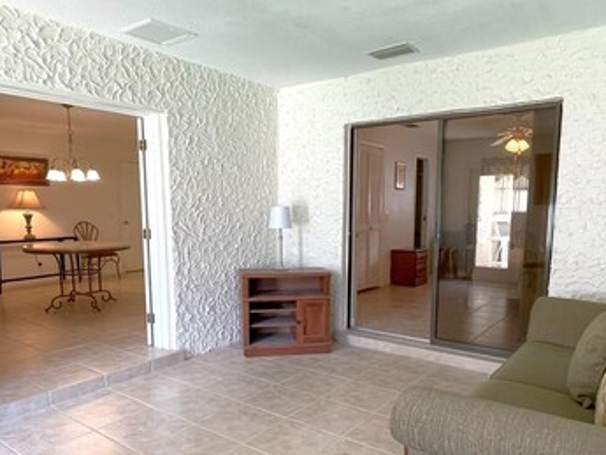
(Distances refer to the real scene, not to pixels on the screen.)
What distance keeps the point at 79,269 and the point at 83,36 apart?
12.8 feet

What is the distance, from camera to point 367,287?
6.75 meters

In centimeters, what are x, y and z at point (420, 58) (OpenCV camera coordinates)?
(94, -132, 385)

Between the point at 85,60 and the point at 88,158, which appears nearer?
the point at 85,60

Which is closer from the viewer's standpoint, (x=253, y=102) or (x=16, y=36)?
(x=16, y=36)

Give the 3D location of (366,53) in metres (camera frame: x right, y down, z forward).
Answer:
(0.49, -1.32, 3.70)

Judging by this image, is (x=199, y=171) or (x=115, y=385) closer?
(x=115, y=385)

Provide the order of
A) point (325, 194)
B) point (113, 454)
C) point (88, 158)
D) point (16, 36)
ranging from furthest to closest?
point (88, 158) > point (325, 194) > point (16, 36) > point (113, 454)

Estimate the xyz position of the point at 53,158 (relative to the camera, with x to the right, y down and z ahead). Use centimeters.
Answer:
(-419, -110, 777)

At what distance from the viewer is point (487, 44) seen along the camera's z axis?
351 cm

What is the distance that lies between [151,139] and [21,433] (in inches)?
91.1

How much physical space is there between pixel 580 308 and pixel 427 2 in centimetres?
209

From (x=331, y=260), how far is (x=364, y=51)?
1891 millimetres

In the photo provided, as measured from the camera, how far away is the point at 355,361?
153 inches

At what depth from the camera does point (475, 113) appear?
3.75 meters

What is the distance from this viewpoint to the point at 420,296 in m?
6.45

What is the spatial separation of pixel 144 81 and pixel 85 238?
5228 millimetres

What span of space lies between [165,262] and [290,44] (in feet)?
6.42

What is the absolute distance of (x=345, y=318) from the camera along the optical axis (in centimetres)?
451

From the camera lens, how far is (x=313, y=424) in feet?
8.86

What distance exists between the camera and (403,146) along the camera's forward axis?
277 inches

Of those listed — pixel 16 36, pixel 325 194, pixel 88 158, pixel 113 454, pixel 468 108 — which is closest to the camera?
pixel 113 454

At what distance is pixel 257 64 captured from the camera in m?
3.96
